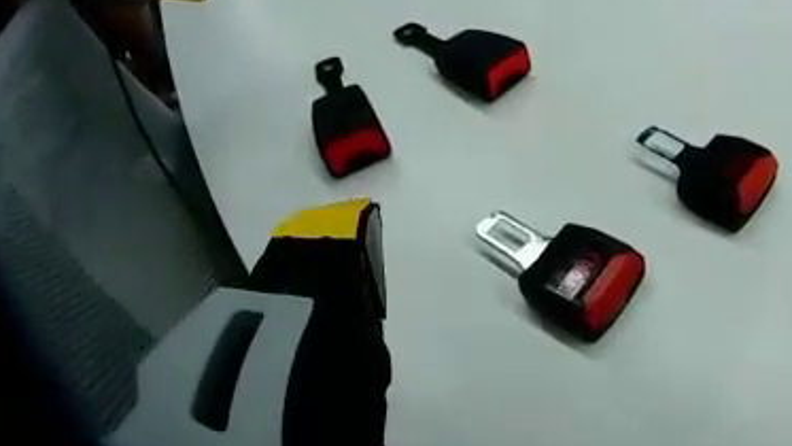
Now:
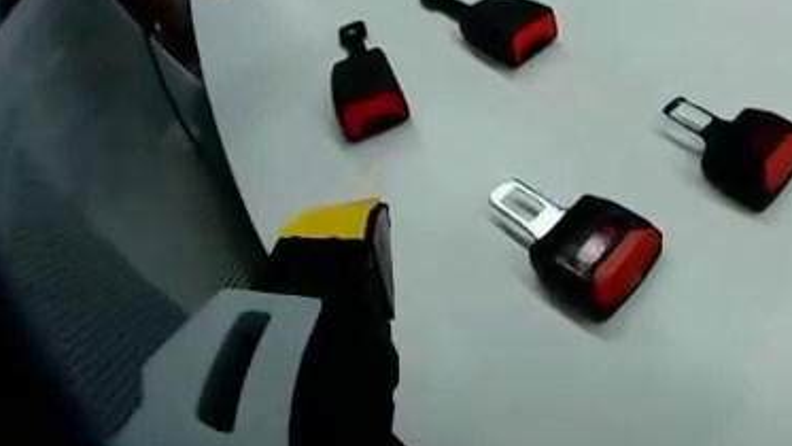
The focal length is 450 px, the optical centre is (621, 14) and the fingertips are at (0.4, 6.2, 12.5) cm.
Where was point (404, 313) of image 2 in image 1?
[396, 320]
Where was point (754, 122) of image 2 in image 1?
[726, 147]
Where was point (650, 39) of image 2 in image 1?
[621, 70]
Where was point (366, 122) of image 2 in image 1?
[348, 158]
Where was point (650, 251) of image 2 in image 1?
[634, 275]
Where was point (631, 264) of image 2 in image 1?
[616, 287]
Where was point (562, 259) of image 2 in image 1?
[550, 286]
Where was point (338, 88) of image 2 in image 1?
[319, 124]
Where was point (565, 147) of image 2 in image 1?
[545, 179]
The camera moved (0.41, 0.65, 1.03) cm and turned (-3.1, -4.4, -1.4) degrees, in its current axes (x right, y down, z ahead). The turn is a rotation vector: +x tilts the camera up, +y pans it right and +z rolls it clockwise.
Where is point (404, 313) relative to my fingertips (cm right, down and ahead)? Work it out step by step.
Match in image 1: (396, 320)
Lens distortion: too large to triangulate
Estimated depth ≈ 16.5 cm
Right of the camera ≈ -10.6 cm
Down from the camera ≈ 14.7 cm
From the fingertips = (right, down, depth) − fingertips = (-10.6, 14.7, 16.5) − (0.4, 6.2, 12.5) = (-11.0, 8.5, 4.0) cm
Would the fingertips close on that exact spot? no
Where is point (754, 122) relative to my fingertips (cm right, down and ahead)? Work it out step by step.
Match in image 1: (726, 147)
Lens distortion: small
Without the rotation = (726, 147) rotated by (3.1, 4.4, 1.4) degrees = (758, 126)
Disparity in x = 758 − 754 = 4 px, too small to triangulate
Estimated depth ≈ 24.1 cm
Right of the camera ≈ 7.6 cm
Down from the camera ≈ 6.1 cm
From the fingertips = (right, down, depth) − fingertips = (7.6, 6.1, 24.1) − (0.4, 6.2, 12.5) = (7.2, -0.1, 11.6) cm
Would the fingertips close on that exact spot? no
